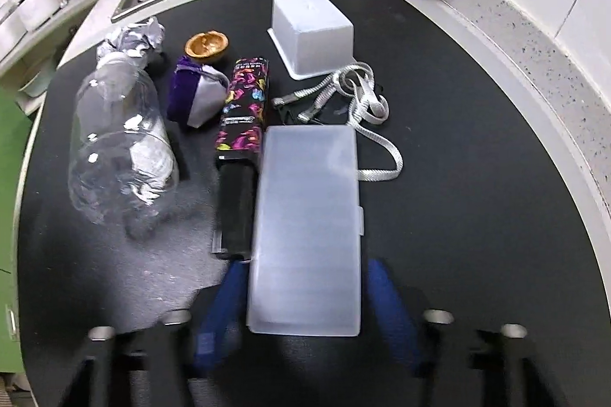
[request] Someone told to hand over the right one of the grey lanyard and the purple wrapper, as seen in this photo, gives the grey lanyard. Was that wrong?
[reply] No.
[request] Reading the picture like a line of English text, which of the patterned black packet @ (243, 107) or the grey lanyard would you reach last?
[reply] The grey lanyard.
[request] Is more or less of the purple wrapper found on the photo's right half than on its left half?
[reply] Less.
